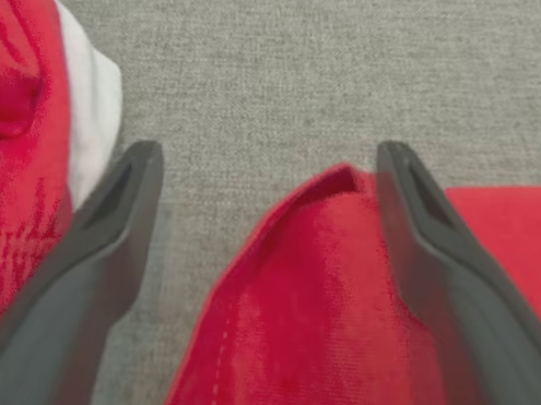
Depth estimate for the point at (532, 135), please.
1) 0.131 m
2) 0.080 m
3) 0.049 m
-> 1)
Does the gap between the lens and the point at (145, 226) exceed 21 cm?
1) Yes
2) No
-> 2)
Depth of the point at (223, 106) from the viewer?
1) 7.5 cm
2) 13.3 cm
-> 2)
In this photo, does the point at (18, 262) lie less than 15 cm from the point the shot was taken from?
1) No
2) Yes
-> 2)
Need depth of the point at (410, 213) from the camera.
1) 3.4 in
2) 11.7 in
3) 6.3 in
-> 1)
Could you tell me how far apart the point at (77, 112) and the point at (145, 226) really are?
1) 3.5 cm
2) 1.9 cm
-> 1)
